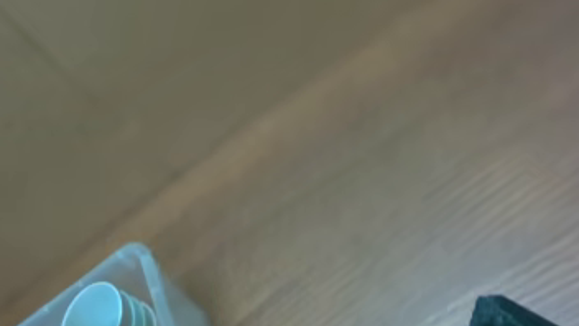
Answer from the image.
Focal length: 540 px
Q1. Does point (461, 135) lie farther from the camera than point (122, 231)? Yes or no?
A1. No

